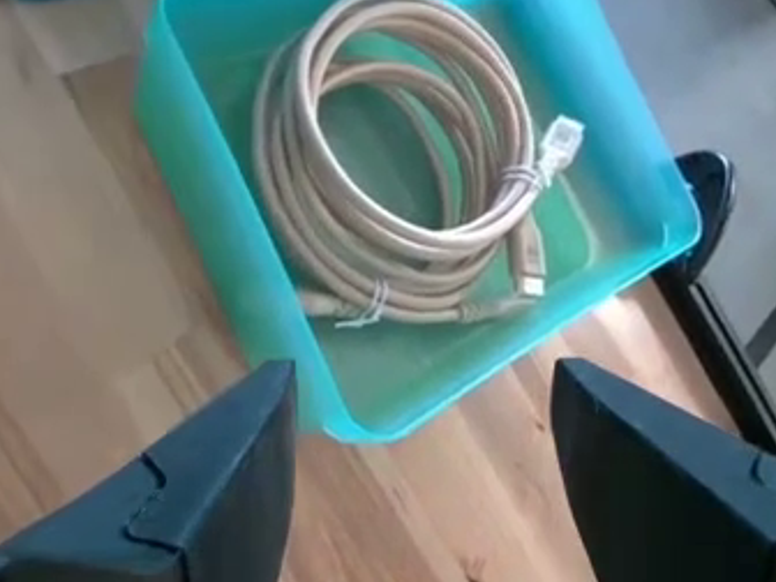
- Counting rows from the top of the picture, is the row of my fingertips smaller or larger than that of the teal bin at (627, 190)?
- The row number is larger for the fingertips.
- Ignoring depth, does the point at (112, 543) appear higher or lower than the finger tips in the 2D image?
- The point at (112, 543) is lower in the 2D image.
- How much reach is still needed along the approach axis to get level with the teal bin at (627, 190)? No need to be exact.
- Around 32 centimetres to go.
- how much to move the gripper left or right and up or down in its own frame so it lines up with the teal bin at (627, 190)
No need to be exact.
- Move 14 centimetres right and 6 centimetres down.
